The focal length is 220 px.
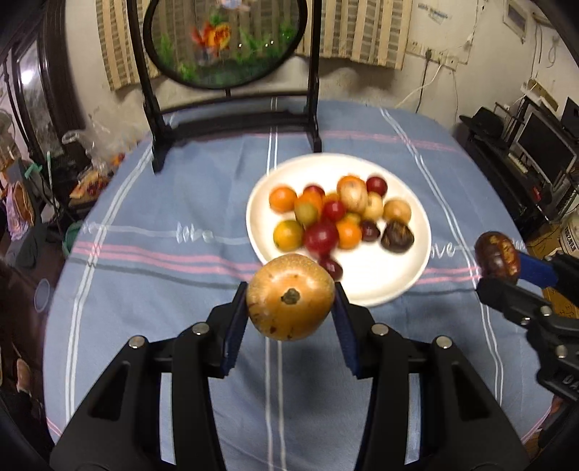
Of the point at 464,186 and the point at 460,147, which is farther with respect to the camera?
the point at 460,147

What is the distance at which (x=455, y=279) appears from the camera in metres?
0.253

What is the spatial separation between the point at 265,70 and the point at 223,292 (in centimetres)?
39.0

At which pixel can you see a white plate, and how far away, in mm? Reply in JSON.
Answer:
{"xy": [383, 286], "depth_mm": 243}

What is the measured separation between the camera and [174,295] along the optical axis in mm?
244

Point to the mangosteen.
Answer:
(498, 258)

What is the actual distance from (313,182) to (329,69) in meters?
0.860

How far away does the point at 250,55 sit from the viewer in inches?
12.39

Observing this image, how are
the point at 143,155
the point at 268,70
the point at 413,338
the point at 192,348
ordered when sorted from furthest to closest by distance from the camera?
the point at 143,155, the point at 268,70, the point at 413,338, the point at 192,348

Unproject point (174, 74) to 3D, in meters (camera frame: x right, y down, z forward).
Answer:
(-0.221, -0.300, 0.310)

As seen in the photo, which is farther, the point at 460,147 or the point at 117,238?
the point at 460,147

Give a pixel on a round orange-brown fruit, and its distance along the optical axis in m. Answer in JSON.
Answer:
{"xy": [289, 296], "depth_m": 0.101}

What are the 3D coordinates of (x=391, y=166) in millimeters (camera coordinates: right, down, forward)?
(199, -122, 390)

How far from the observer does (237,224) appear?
31.3cm

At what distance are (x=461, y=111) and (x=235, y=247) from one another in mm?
1456

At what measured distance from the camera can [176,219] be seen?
0.315 metres

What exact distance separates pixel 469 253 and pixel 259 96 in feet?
1.567

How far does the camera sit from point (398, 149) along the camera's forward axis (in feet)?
1.382

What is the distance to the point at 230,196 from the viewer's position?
0.343 meters

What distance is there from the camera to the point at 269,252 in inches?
10.55

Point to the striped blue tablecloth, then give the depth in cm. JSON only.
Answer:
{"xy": [163, 275], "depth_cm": 25.9}
